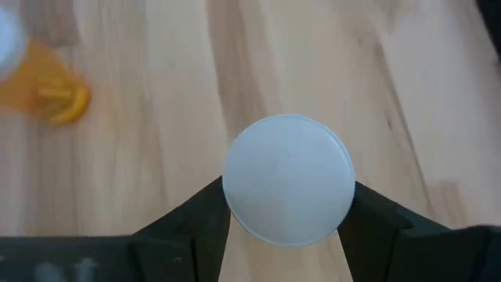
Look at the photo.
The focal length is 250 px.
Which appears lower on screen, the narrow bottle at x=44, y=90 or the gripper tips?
the gripper tips
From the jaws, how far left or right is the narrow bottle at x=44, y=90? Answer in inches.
left by 4.9 inches
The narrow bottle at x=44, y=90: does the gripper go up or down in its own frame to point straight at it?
up
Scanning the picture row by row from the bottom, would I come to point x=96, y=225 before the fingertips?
yes
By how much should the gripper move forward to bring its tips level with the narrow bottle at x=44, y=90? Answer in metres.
0.040 metres
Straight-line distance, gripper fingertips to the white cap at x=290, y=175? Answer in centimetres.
2.6 centimetres
